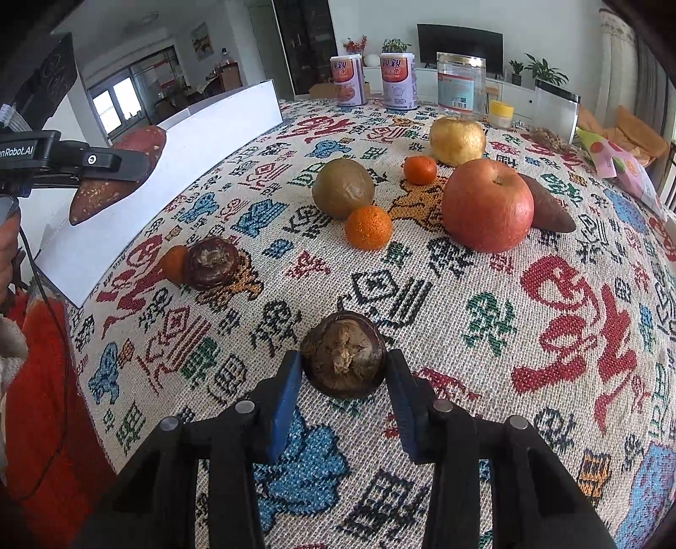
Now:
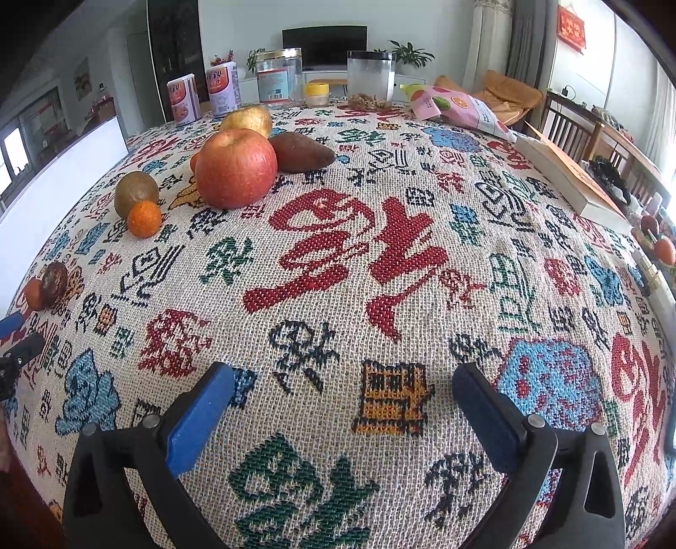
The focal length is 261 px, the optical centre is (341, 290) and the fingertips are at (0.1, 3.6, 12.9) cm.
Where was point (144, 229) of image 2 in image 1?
[371, 243]
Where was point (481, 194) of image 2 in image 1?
[657, 296]
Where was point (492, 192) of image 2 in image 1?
[663, 295]
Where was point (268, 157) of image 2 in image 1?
[533, 212]
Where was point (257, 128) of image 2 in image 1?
[477, 149]
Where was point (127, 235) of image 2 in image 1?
[328, 234]
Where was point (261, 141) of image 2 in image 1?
[527, 190]
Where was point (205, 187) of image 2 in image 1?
[464, 222]
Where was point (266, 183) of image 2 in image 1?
[522, 238]
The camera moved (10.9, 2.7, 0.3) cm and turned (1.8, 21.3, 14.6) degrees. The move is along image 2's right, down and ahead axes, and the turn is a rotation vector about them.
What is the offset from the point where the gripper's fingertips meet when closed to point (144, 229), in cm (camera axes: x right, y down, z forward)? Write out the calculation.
Match in image 1: (371, 243)
Lens distortion: too large to triangulate
Estimated depth: about 16.1 cm
Right of the camera: about -15.9 cm
Down from the camera: about -4.9 cm
Offset = (right, down, depth) - fingertips = (-15.9, -4.9, 16.1) - (0.1, 3.6, 12.9) = (-16.0, -8.5, 3.2) cm
Would closing now pinch that exact spot? no
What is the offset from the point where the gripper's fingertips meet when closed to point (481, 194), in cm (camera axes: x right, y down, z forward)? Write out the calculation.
Match in image 1: (657, 296)
Lens distortion: too large to triangulate
Estimated depth: about 19.4 cm
Right of the camera: about 12.2 cm
Down from the camera: about -8.5 cm
Offset = (right, down, depth) - fingertips = (12.2, -8.5, 19.4) - (0.1, 3.6, 12.9) = (12.1, -12.1, 6.5) cm
Would closing now pinch that exact spot? no
